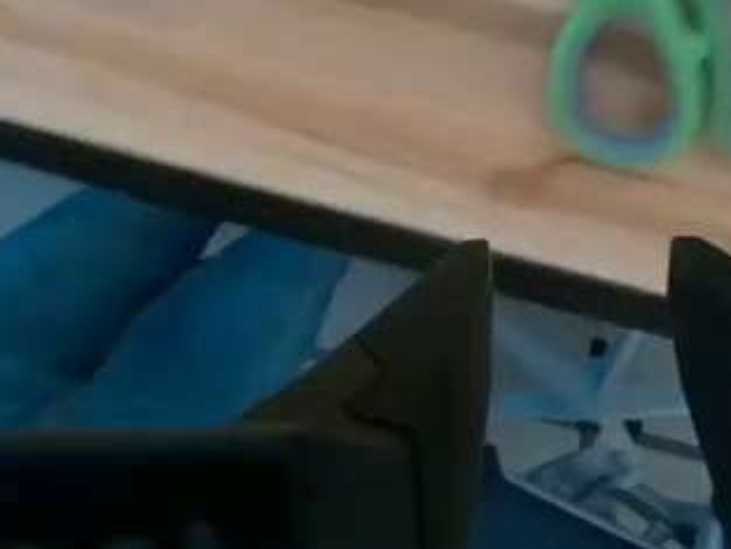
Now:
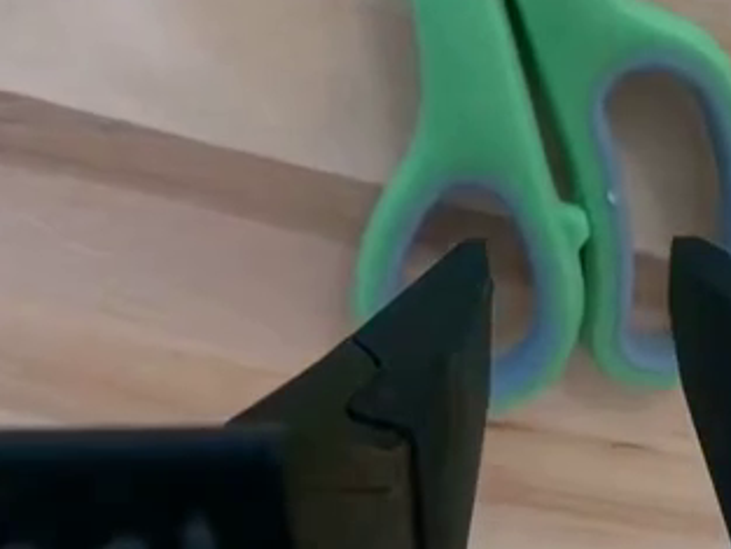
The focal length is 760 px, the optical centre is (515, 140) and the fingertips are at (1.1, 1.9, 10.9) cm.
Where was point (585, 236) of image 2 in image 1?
[705, 54]
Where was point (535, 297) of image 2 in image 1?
[667, 91]
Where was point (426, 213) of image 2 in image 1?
[594, 36]
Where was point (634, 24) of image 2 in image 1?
out of view
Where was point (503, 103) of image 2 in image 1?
out of view
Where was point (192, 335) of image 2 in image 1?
[444, 108]
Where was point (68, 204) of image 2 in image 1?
[368, 24]
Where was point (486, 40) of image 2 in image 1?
out of view
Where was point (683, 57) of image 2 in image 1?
out of view
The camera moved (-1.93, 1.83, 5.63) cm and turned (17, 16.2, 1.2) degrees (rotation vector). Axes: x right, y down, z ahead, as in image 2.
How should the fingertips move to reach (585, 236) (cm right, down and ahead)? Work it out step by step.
Match in image 1: (705, 54)
Lens distortion: small
Without the rotation = (705, 54) rotated by (-17, -16.2, -1.2) degrees = (486, 281)
Disparity in x = 486 - 585 = -99 px
Pixels from centre = 486 - 515 = -29 px
Depth = (focal length * move right - pixels from centre * move ahead) / disparity = (760 * (-1.93) - (-29) * 5.63) / (-99) = (-1466.8 - (-163.27)) / (-99) = -1303.53 / (-99) = 13.2 cm
Right of the camera = (x - centre x) * depth / focal length = (585 - 515) * 13.2 / 760 = 1.2 cm
Down from the camera = (y - centre y) * depth / focal length = (236 - 140) * 13.2 / 760 = 1.7 cm
Offset = (right, down, depth) - fingertips = (1.2, 1.7, 13.2) - (1.1, 1.9, 10.9) = (0.1, -0.2, 2.3) cm
Between the fingers? no
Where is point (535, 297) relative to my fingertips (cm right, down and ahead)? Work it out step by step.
Match in image 1: (667, 91)
Lens distortion: small
Without the rotation = (667, 91) rotated by (-17, -16.2, -1.2) degrees = (451, 319)
Disparity in x = 451 - 535 = -84 px
Pixels from centre = 451 - 515 = -64 px
Depth = (focal length * move right - pixels from centre * move ahead) / disparity = (760 * (-1.93) - (-64) * 5.63) / (-84) = (-1466.8 - (-360.32)) / (-84) = -1106.48 / (-84) = 13.2 cm
Right of the camera = (x - centre x) * depth / focal length = (535 - 515) * 13.2 / 760 = 0.3 cm
Down from the camera = (y - centre y) * depth / focal length = (297 - 140) * 13.2 / 760 = 2.7 cm
Offset = (right, down, depth) - fingertips = (0.3, 2.7, 13.2) - (1.1, 1.9, 10.9) = (-0.8, 0.8, 2.3) cm
Between the fingers? no
